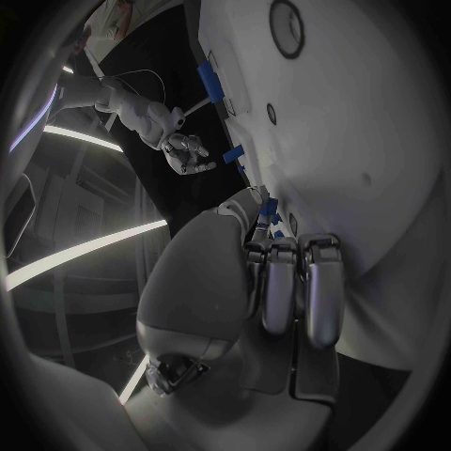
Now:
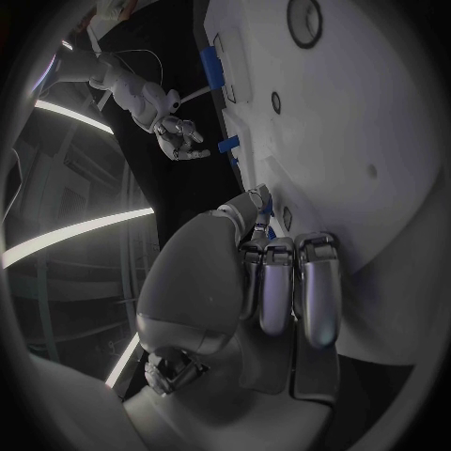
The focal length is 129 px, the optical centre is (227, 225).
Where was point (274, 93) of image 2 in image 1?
[269, 104]
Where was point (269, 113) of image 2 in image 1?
[266, 123]
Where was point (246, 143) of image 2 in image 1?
[250, 151]
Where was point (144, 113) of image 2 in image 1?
[150, 132]
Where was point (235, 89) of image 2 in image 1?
[233, 102]
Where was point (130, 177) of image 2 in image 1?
[142, 191]
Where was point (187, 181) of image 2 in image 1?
[198, 191]
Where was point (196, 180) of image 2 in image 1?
[207, 189]
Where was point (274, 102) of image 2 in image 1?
[270, 113]
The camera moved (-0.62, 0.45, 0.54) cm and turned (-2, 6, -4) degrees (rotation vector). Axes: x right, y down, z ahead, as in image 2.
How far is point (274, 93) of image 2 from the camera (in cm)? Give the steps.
Match in image 1: (269, 104)
Lens distortion: too large to triangulate
Depth ≈ 6.7 cm
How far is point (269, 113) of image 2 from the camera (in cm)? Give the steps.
Match in image 1: (266, 123)
Lens distortion: too large to triangulate
Depth ≈ 8.8 cm
